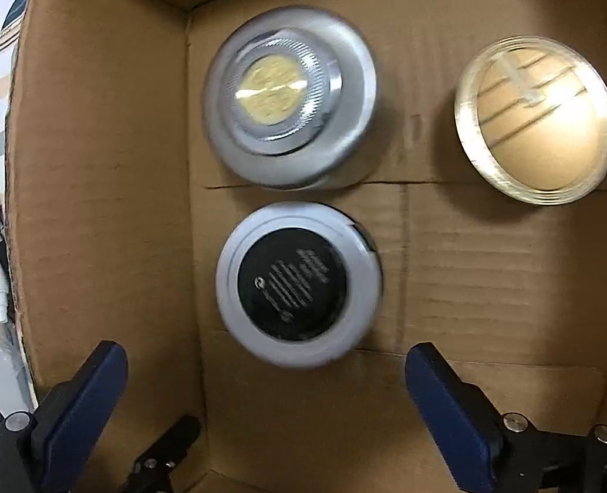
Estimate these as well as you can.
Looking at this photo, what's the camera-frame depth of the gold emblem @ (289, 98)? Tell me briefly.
About 117 millimeters from the camera.
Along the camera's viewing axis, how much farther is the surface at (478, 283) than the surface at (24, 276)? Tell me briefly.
Just about 39 millimeters.
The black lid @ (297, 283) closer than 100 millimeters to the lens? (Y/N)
N
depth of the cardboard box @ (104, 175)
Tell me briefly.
About 155 millimeters from the camera.
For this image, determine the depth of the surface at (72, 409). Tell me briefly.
70 millimeters, roughly.
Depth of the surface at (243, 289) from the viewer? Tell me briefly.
Around 170 millimeters.
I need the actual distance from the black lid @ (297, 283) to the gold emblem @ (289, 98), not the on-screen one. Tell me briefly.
My estimate is 80 millimeters.
